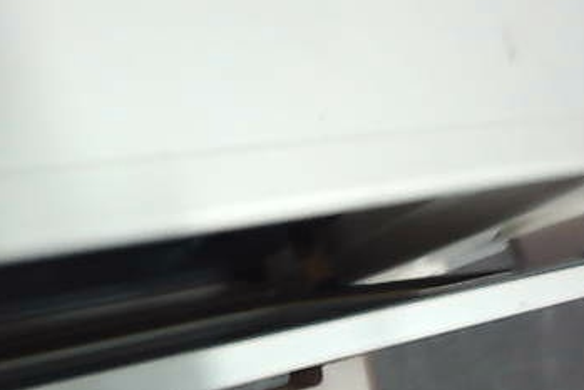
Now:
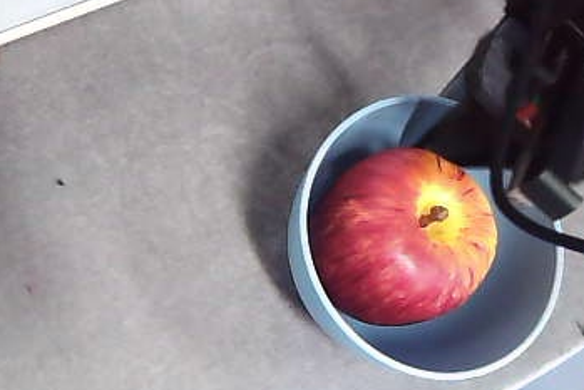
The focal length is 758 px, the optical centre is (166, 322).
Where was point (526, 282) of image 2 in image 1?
out of view
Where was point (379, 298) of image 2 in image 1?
out of view
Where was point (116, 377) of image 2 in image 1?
out of view
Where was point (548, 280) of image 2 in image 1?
out of view
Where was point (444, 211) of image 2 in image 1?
out of view
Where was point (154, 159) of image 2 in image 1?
out of view
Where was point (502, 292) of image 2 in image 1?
out of view
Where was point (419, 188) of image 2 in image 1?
out of view
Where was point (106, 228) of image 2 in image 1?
out of view
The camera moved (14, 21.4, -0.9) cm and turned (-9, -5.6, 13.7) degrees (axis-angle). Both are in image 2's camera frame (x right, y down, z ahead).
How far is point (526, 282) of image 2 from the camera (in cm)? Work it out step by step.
Same point in image 1: out of view, so can't triangulate
Estimated depth ≈ 32.9 cm
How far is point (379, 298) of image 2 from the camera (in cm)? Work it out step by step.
Same point in image 1: out of view, so can't triangulate
Estimated depth ≈ 31.1 cm
